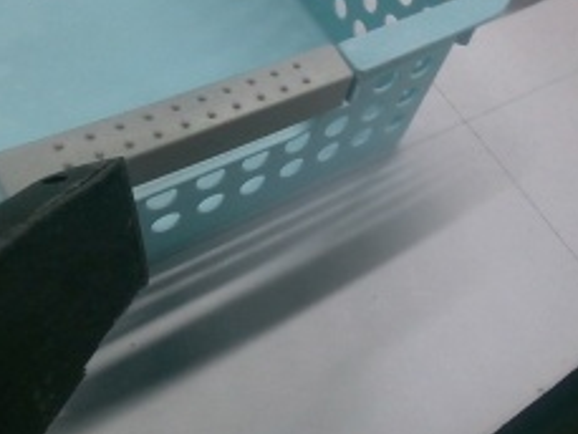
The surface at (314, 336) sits 17.9 centimetres from the camera.
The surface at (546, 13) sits 27.5 centimetres from the camera.
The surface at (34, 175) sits 11.0 centimetres from the camera.
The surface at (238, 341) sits 17.6 centimetres from the camera.
